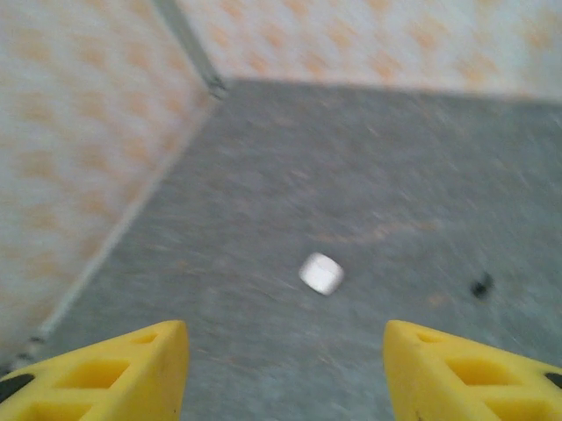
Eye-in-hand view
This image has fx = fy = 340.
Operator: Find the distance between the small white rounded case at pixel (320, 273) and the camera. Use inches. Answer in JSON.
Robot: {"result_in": 17.7}
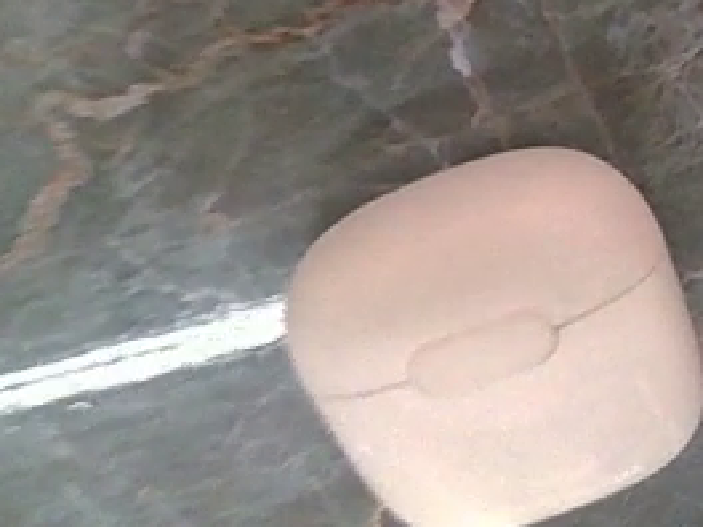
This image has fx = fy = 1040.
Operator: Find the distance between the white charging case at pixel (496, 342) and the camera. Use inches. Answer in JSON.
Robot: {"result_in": 4.4}
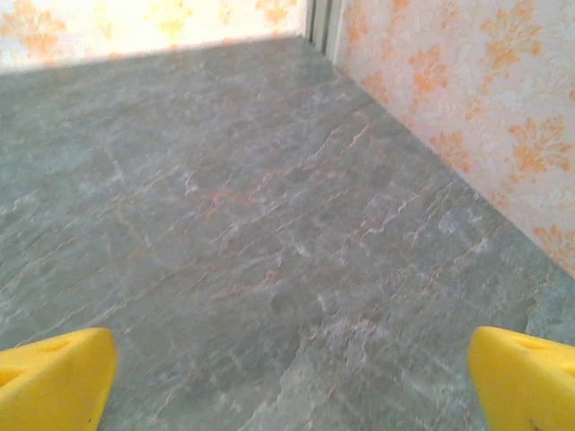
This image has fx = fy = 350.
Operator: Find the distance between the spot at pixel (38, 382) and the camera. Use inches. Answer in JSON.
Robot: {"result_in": 2.6}
